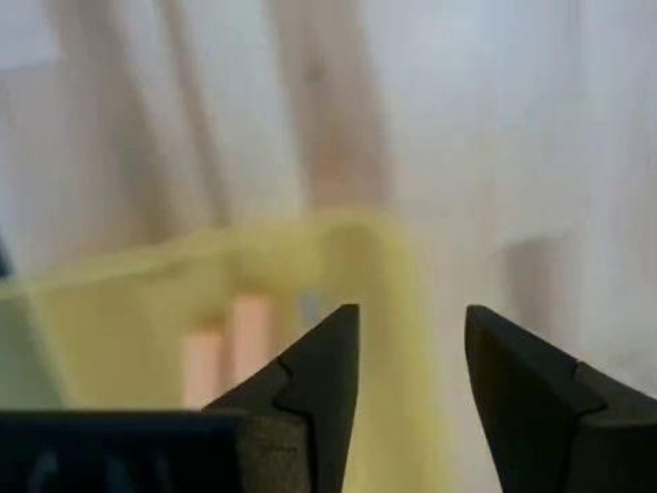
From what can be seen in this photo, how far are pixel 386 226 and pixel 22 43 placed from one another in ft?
0.558

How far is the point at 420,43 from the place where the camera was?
0.192 m

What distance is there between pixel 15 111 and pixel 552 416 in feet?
0.741

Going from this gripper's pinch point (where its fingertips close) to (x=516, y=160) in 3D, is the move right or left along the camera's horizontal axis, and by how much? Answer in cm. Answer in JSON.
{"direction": "right", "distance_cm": 7.1}

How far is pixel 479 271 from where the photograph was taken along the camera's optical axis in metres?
0.219

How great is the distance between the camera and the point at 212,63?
0.629 ft

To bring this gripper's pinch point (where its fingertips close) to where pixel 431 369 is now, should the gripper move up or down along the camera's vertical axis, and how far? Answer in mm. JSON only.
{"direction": "down", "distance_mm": 47}

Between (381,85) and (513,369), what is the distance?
0.506 ft

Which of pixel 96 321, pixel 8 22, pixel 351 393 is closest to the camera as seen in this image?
pixel 351 393

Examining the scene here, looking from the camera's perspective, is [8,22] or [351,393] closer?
[351,393]

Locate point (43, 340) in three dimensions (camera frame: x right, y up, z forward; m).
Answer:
(-0.135, -0.045, 0.220)

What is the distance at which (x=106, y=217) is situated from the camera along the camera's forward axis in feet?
0.679

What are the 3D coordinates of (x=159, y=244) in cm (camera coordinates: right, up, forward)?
(-7.7, 0.1, 21.0)

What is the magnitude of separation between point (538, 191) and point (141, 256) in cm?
19.2

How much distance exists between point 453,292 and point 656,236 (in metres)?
0.112

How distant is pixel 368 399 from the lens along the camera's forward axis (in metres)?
0.234

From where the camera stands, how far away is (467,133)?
20.2 centimetres

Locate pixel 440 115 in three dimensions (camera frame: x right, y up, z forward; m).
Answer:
(0.052, 0.060, 0.200)

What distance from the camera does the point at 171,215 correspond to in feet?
0.680

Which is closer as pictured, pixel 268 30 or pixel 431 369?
pixel 268 30

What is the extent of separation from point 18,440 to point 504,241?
0.213m

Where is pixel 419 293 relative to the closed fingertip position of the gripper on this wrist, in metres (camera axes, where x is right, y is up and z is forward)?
(0.027, -0.005, 0.113)

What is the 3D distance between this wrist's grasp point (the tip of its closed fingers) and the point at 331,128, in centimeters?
11.9

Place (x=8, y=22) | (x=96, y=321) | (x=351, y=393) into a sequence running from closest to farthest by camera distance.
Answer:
(x=351, y=393)
(x=8, y=22)
(x=96, y=321)

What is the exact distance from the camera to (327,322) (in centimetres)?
9.3

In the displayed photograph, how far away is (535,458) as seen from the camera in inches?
2.63
